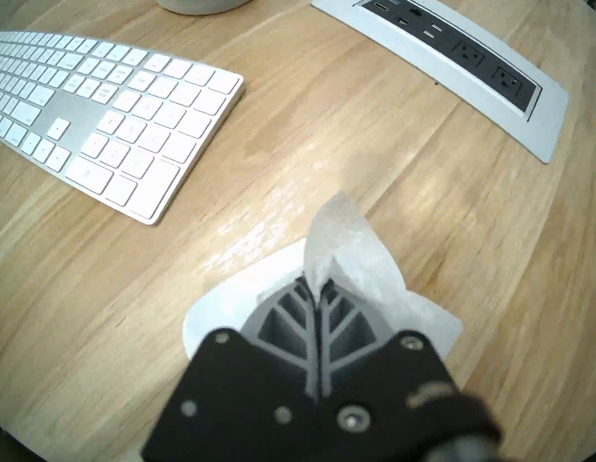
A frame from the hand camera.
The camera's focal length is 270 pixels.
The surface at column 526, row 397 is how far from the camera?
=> It's about 12.5 centimeters away.
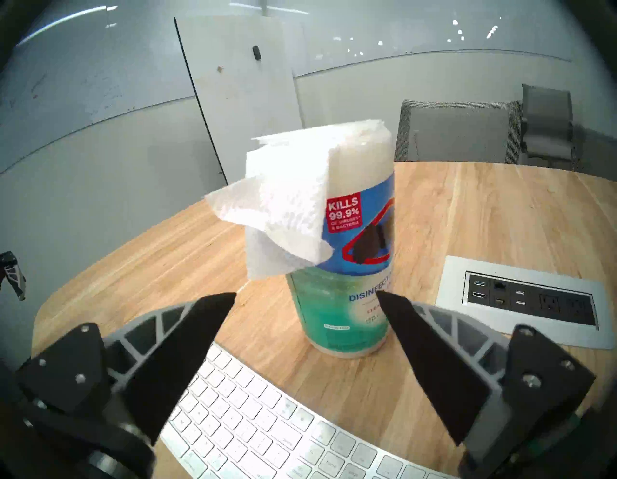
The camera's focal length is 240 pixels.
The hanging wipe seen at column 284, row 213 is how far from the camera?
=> It's about 11.2 centimeters away.
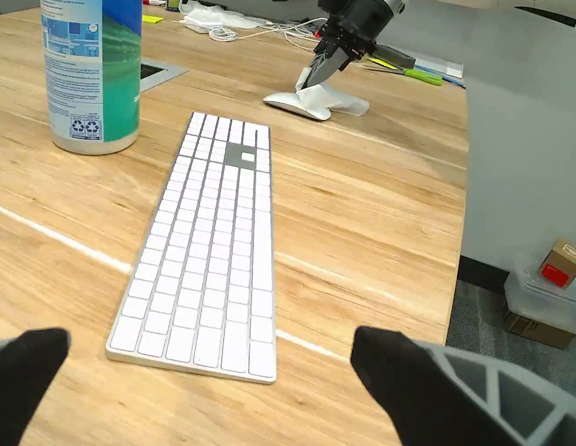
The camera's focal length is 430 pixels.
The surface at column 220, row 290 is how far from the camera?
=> It's about 32.8 centimeters away.
